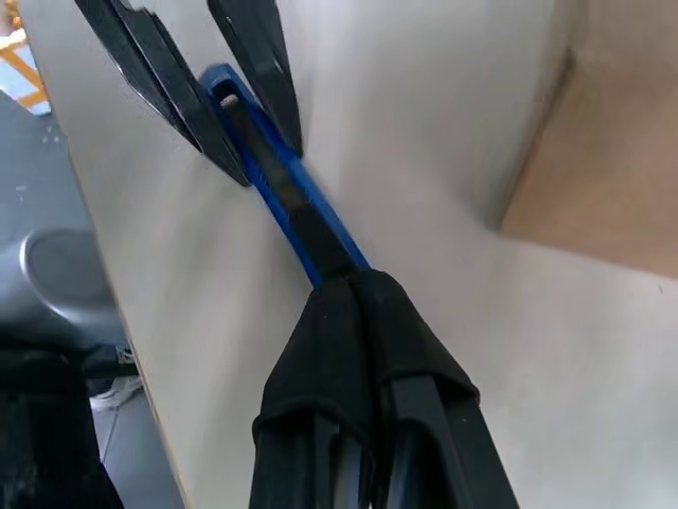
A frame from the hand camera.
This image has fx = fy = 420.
farther from viewpoint pixel (55,273) vs the blue cutter located at (271,175) - pixel (55,273)
pixel (349,303) or pixel (634,276) farther away - pixel (634,276)
extra depth of pixel (256,80) over pixel (644,428) - 22 millimetres
